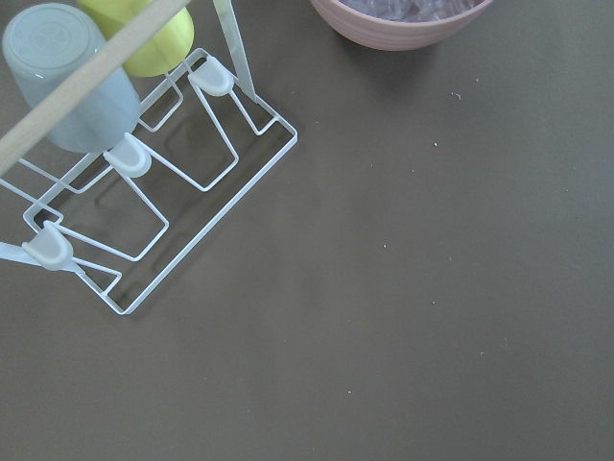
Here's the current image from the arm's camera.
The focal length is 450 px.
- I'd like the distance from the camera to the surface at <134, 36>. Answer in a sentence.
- From the viewpoint of this photo, the surface at <134, 36> is 0.246 metres away.
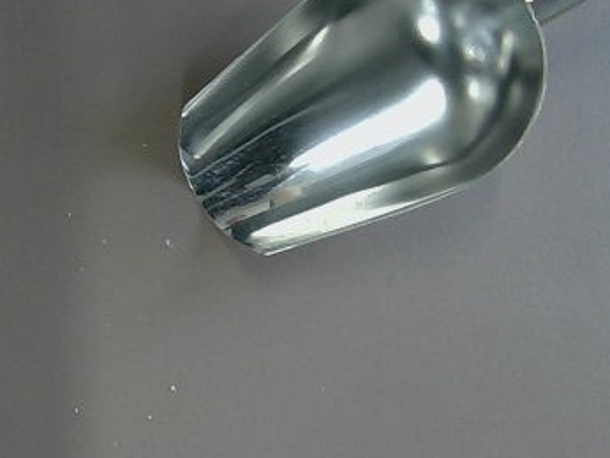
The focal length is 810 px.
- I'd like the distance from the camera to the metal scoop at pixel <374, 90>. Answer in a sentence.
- From the viewpoint of this photo, the metal scoop at pixel <374, 90> is 0.331 metres away.
